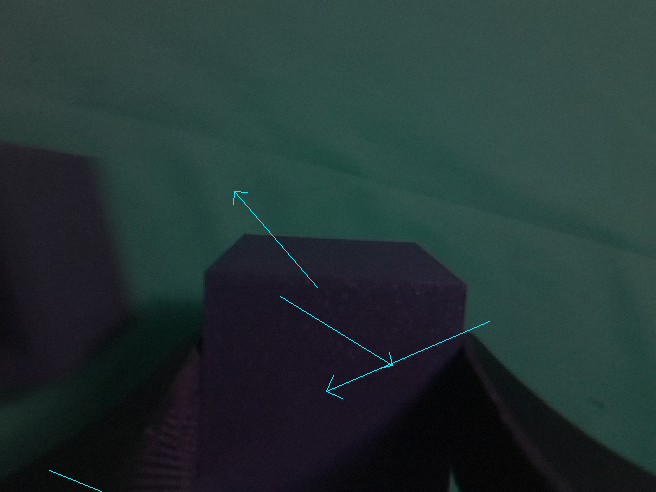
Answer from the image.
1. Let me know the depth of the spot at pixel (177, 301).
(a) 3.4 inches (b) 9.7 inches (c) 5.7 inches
(b)
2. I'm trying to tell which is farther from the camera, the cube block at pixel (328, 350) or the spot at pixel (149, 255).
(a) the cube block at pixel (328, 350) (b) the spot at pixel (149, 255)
(b)
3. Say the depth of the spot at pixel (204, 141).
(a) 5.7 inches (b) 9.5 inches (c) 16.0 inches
(b)
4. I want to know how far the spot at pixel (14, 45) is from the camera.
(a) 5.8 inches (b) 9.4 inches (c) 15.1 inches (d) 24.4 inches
(b)
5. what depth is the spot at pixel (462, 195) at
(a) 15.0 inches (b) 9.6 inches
(b)
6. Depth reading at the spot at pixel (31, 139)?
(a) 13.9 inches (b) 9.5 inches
(b)
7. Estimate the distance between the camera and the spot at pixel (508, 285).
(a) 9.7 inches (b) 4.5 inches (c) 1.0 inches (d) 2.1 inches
(a)
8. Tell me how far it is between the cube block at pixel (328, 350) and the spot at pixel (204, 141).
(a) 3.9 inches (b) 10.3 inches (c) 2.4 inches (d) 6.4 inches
(d)
